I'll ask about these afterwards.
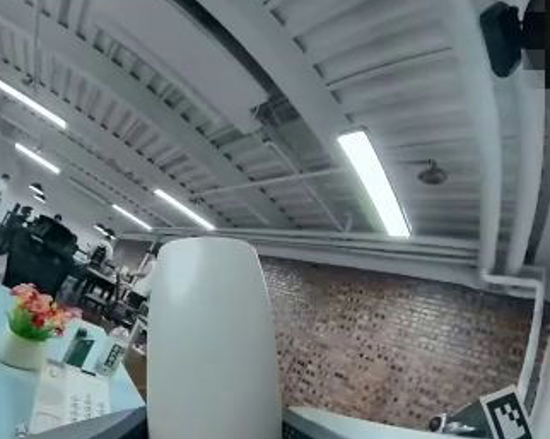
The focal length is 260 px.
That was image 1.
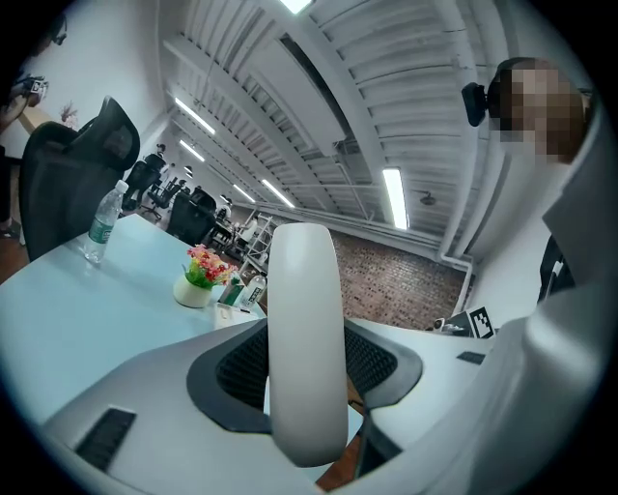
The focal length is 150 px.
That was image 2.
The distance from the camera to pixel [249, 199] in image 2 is 5.39 metres.
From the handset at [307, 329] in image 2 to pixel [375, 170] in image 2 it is 2.33 metres.
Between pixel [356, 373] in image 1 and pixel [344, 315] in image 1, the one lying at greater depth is pixel [344, 315] in image 1.
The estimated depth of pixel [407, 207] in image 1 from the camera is 2.94 metres.
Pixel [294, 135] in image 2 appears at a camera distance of 2.37 metres.
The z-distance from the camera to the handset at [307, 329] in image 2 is 0.09 metres.
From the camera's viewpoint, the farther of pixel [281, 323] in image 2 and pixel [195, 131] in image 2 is pixel [195, 131] in image 2.
